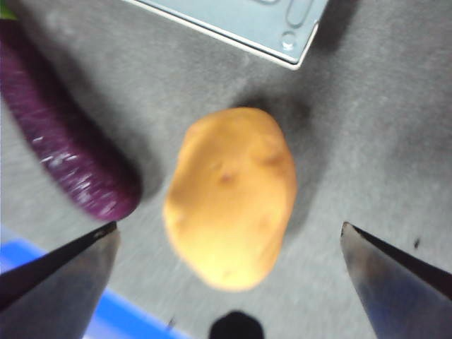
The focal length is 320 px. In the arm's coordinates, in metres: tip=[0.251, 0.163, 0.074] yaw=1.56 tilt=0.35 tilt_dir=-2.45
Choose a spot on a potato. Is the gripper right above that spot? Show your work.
Potato: at (232, 195)
Where the gripper would land: (234, 226)
Offset right in the image ≈ -0.001 m
Offset up in the image ≈ 0.014 m
Image right, in the arm's axes = (cos(yaw), sin(yaw)) = (cos(1.56), sin(1.56)) = (0.011, 1.000)
Image up, in the arm's axes = (-sin(yaw), cos(yaw)) = (-1.000, 0.011)
Move = offset right × image right + offset up × image up = -0.001 × (0.011, 1.000) + 0.014 × (-1.000, 0.011) = (-0.014, -0.001) m
Target = tip + move = (0.251, 0.163) + (-0.014, -0.001) = (0.237, 0.162) m
Distance to move = √((-0.014)² + (-0.001)²) = 0.014 m
Lined up (within 0.02 m)? 0.014 < 0.02, so yes
